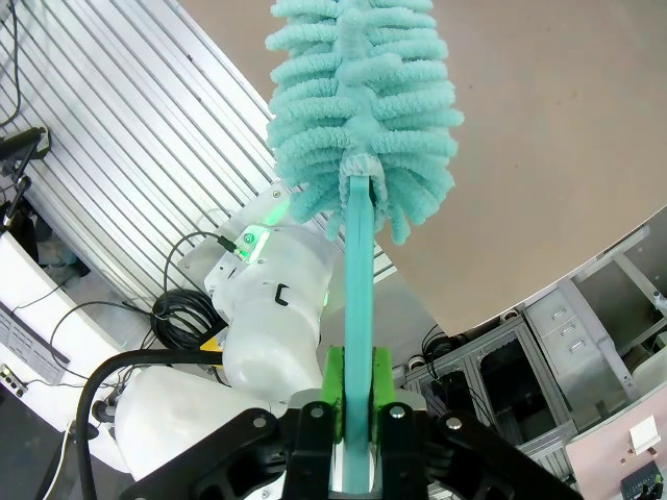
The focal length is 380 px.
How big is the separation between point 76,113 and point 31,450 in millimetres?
768

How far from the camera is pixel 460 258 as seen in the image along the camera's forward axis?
0.420 metres

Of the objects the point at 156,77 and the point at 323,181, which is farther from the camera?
the point at 156,77

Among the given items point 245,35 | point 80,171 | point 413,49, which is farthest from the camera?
point 80,171

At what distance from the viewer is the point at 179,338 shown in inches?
22.24

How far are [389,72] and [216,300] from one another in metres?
0.444

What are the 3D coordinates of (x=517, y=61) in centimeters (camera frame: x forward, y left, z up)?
(29.9, -18.6, 19.3)

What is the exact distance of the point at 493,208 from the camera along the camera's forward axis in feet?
1.252

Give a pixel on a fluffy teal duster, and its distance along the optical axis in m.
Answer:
[361, 95], 0.115 m

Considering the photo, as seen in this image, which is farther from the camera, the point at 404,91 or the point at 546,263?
the point at 546,263

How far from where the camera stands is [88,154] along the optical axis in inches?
18.56

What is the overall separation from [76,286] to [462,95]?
0.604 m

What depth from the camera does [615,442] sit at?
802 millimetres

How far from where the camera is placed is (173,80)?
421 mm

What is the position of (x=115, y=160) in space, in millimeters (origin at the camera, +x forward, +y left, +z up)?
(475, 300, 144)

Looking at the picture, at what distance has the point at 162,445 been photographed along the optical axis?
9.02 inches

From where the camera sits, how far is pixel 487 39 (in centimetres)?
29.3

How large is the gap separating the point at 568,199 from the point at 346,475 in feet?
1.286
